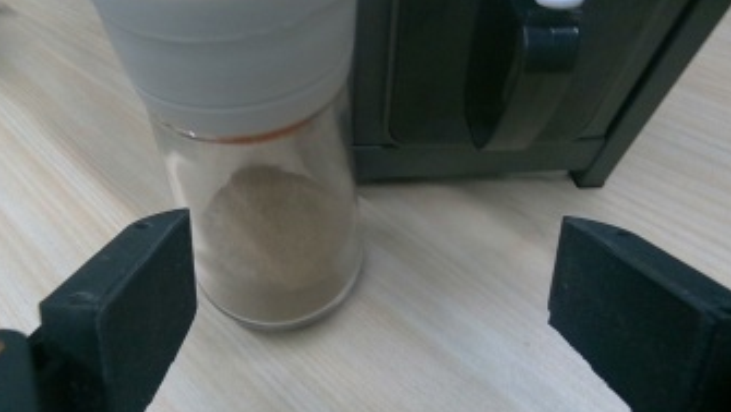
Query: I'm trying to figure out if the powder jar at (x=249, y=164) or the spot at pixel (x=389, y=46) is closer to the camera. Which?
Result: the powder jar at (x=249, y=164)
